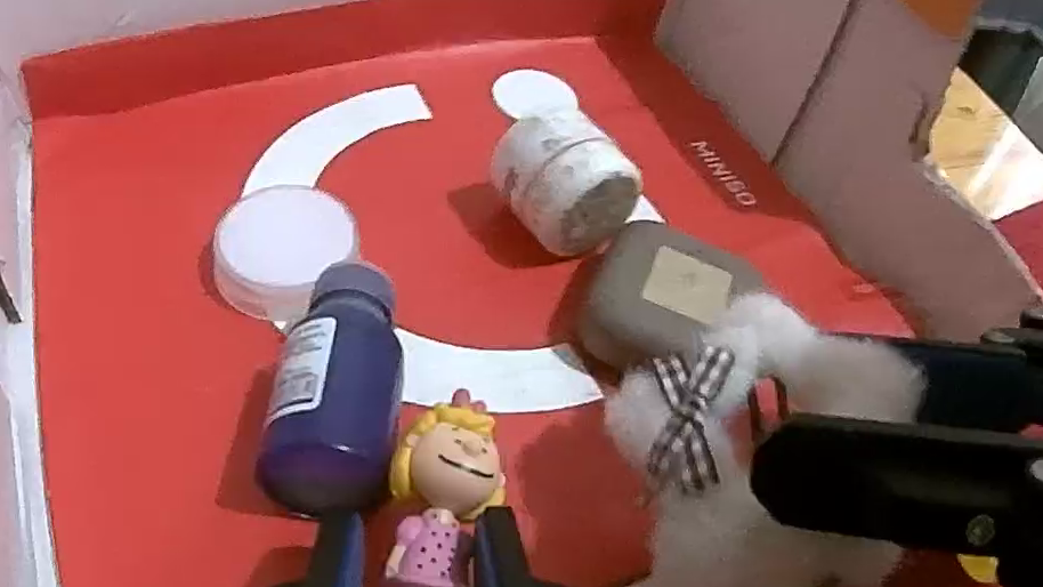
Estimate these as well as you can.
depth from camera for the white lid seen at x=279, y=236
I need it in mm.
Looks like 177 mm.
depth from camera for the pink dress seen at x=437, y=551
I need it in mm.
Looks like 113 mm.
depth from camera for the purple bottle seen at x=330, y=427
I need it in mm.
Looks like 129 mm.
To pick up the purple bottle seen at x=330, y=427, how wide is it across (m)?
About 0.026 m.
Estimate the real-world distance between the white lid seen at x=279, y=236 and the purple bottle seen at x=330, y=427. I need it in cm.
Roughly 6.8 cm.
